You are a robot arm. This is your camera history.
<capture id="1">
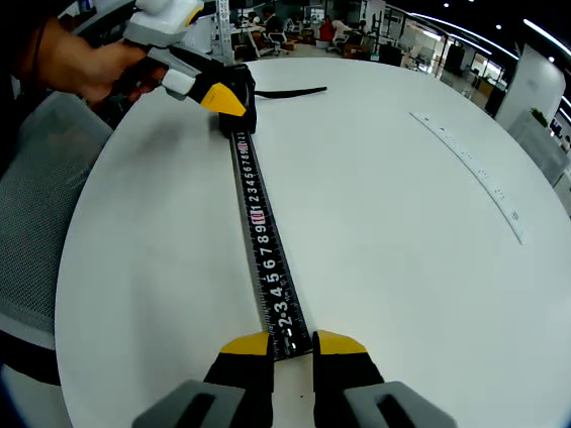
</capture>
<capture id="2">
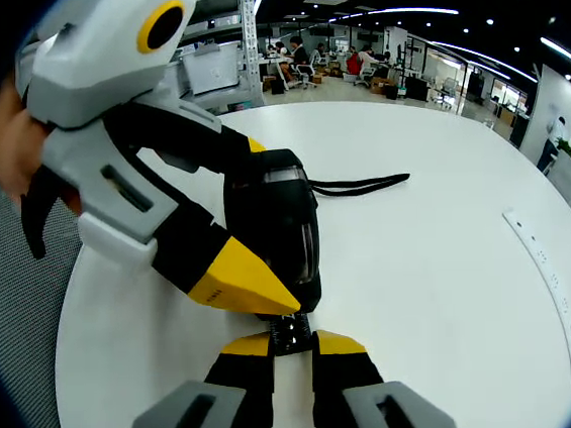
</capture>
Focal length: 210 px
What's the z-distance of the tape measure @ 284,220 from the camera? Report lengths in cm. 9.1
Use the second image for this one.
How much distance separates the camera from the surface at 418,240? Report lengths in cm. 16.2
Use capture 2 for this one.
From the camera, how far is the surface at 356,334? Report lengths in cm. 11.3
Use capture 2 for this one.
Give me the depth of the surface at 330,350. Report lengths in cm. 7.5
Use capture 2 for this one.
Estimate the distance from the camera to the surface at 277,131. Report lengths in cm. 33.8
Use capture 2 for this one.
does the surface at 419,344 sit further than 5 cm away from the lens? yep
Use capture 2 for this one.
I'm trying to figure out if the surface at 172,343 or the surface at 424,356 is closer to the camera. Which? surface at 424,356
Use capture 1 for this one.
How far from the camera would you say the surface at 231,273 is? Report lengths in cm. 14.6
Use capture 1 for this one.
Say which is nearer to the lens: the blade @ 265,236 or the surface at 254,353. surface at 254,353
